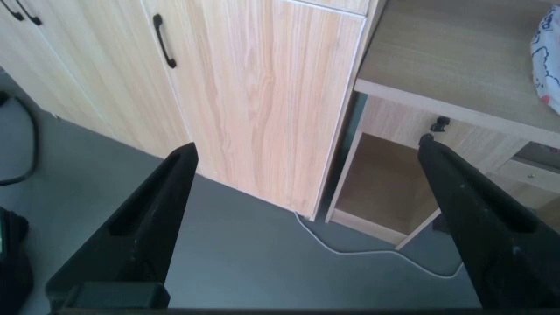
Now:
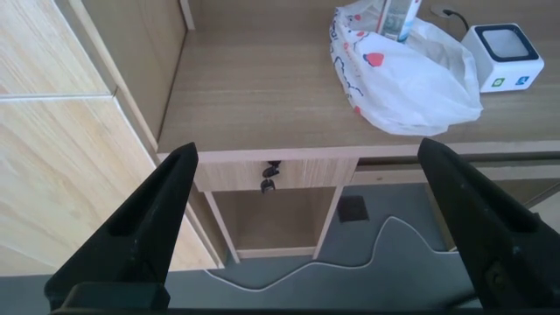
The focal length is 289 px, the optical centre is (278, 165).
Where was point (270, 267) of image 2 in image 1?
[353, 238]
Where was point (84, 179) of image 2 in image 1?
[284, 85]
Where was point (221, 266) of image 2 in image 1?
[312, 218]
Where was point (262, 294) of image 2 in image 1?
[339, 257]
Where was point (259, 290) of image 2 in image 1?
[337, 252]
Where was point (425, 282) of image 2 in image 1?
out of view
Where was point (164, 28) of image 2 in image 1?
out of view
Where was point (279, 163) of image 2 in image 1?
[447, 122]
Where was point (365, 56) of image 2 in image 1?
out of view
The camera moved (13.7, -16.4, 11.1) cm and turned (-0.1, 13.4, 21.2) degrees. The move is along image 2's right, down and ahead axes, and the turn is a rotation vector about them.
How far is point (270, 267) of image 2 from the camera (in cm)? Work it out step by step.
Same point in image 1: (353, 238)
Lens distortion: small
Corrected for the turn = (353, 238) rotated by (0.1, -13.4, -21.2) degrees = (305, 216)
Parallax in y = 216 − 267 = -51 px
Pixels from centre = 216 − 165 = 51 px
Depth = (focal length × move down − pixels from centre × move ahead) ÷ parallax = (289 × (-16.4) − 51 × 11.1) ÷ (-51) = (-4739.6 − 566.1) ÷ (-51) = -5305.7 ÷ (-51) = 104.0 cm
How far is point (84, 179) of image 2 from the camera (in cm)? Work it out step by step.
Same point in image 1: (284, 85)
Lens distortion: small
Corrected for the turn = (284, 85) rotated by (0.1, -13.4, -21.2) degrees = (186, 98)
Parallax in x = 186 − 84 = 102 px
Pixels from centre = 186 − 278 = -92 px
Depth = (focal length × move right − pixels from centre × move ahead) ÷ parallax = (289 × 13.7 − (-92) × 11.1) ÷ 102 = (3959.3 − (-1021.2)) ÷ 102 = 4980.5 ÷ 102 = 48.8 cm
